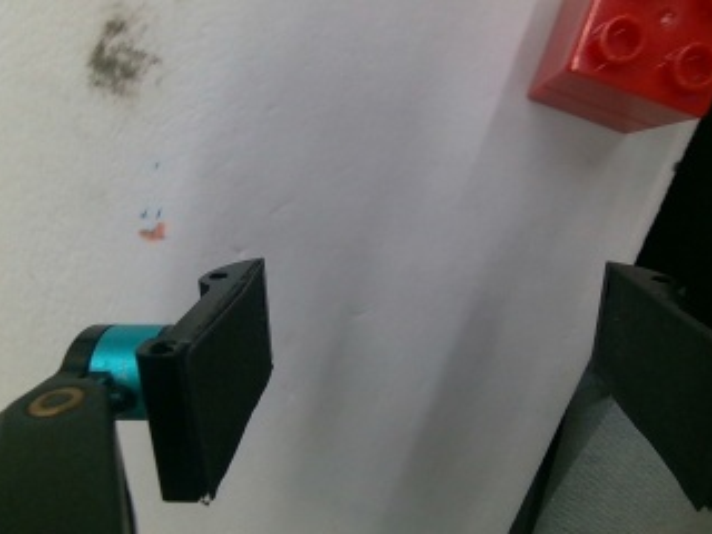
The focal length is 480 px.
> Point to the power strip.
Not in the image.
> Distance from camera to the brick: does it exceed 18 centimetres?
No.
